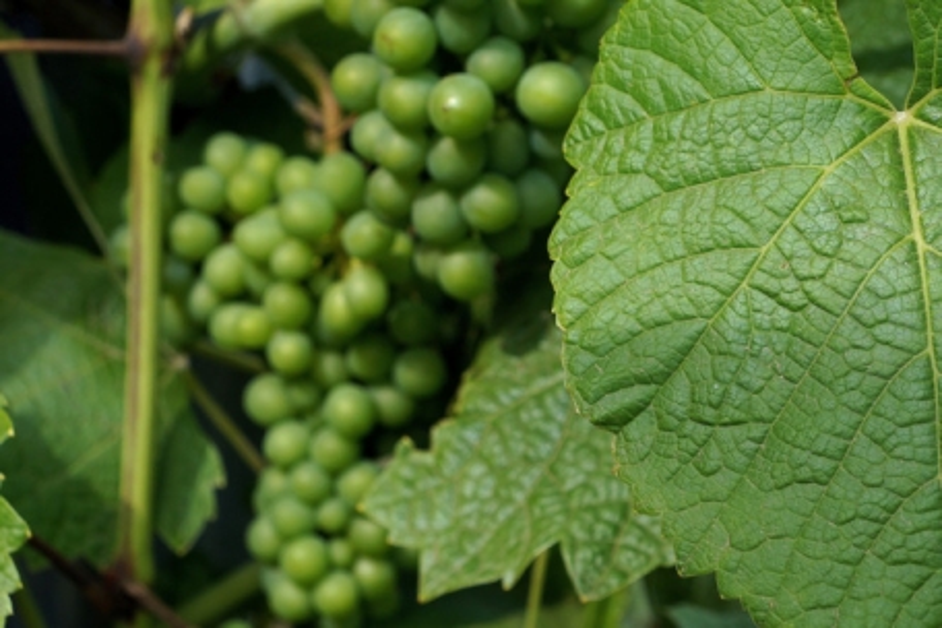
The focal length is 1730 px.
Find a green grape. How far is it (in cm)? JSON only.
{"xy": [550, 93], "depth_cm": 27.8}
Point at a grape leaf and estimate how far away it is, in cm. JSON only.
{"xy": [515, 482], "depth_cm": 30.3}
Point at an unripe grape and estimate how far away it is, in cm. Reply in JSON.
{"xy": [461, 106], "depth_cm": 27.5}
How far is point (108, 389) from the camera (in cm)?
33.1
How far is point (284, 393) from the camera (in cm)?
32.7
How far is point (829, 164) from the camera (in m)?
0.244
